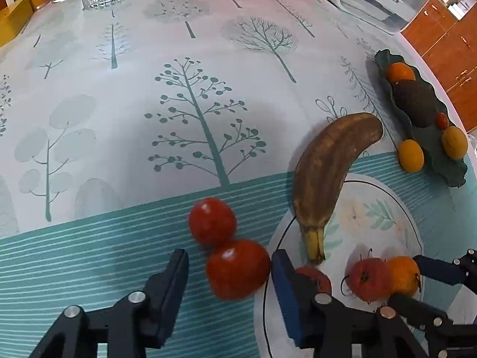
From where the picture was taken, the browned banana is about 13.3 cm away.
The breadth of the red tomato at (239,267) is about 3.5 cm.
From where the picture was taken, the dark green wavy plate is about 21.9 cm away.
